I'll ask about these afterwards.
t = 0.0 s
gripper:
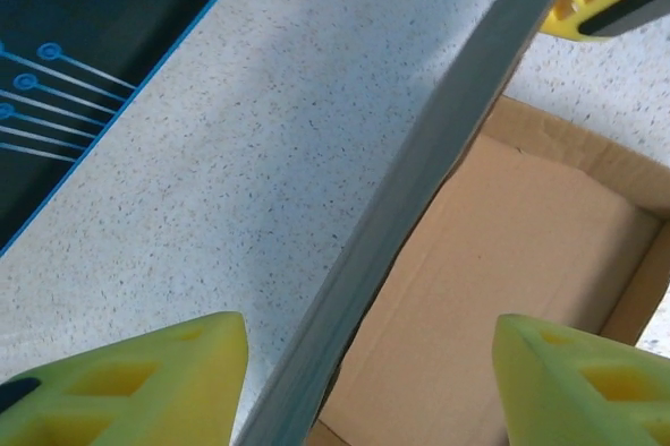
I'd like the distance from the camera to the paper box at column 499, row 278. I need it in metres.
0.324
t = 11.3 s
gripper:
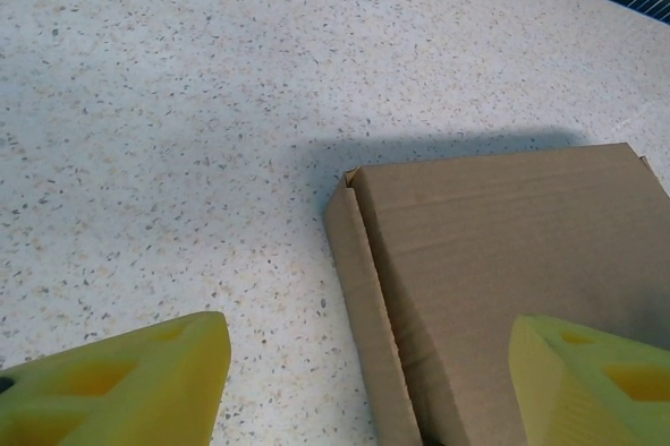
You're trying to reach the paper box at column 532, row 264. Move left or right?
right
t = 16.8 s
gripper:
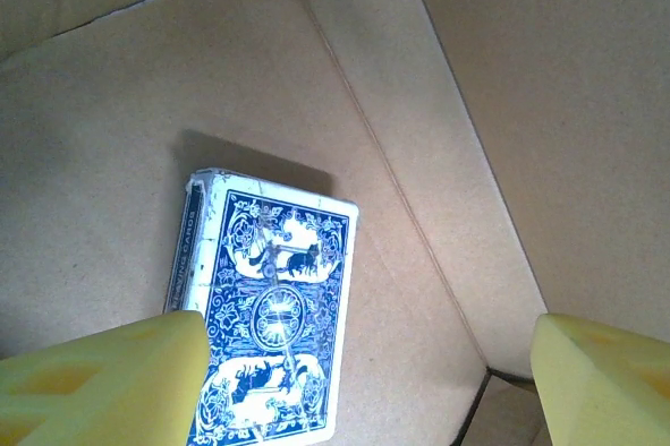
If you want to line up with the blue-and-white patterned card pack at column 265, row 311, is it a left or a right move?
left
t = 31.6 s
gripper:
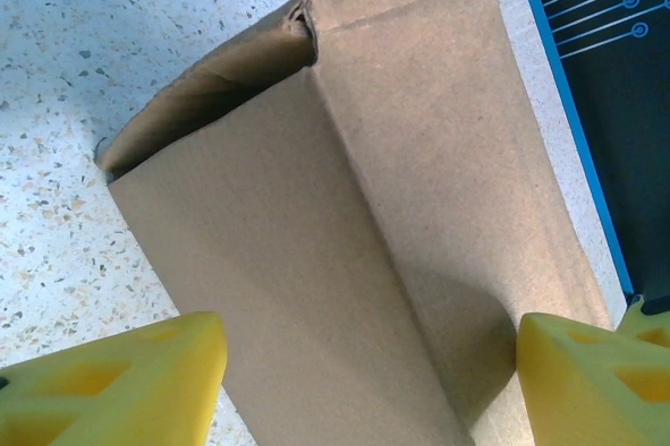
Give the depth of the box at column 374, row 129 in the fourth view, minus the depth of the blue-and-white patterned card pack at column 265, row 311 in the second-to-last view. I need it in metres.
-0.069
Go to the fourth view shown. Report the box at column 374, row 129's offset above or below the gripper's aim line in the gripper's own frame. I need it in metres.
up 0.044
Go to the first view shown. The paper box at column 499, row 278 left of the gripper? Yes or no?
no
